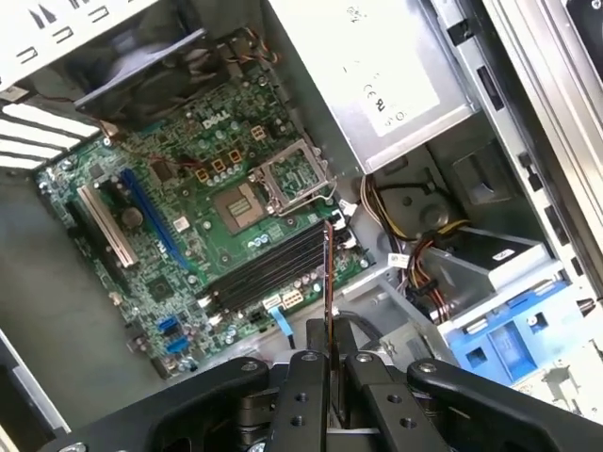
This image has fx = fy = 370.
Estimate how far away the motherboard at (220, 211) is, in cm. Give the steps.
Physical size ≈ 25.0 cm
Endpoints: (101, 279), (319, 155)
Size in pixels = √((319 − 101)² + (279 − 155)²) = 251 px
Distance = focal length × physical size ÷ size in pixels = 370 × 25.0 ÷ 251 = 36.9 cm
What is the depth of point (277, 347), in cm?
40.1
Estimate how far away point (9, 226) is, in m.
0.305
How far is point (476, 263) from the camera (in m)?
0.259
